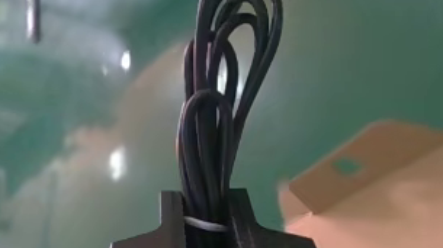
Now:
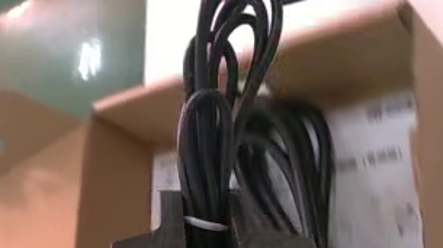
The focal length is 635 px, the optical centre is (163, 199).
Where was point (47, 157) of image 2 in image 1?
[416, 170]
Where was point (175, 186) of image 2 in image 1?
out of view
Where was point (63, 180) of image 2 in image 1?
out of view
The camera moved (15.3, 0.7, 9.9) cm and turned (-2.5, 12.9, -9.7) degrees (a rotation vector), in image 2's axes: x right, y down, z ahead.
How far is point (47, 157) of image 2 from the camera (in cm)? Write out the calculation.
Match in image 1: (416, 170)
Lens distortion: small
Corrected for the turn = (416, 170) rotated by (2.5, -12.9, 9.7) degrees = (266, 174)
Disparity in x = 266 - 47 = 219 px
Pixels from centre = 266 - 163 = 103 px
Depth = (focal length · move right - pixels from centre · move ahead) / disparity = (635 · 15.3 - 103 · 9.9) / 219 = (9715.5 - 1019.7) / 219 = 8695.8 / 219 = 39.7 cm
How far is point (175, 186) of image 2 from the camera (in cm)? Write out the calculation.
Match in image 1: out of view, so can't triangulate
Estimated depth ≈ 38.0 cm
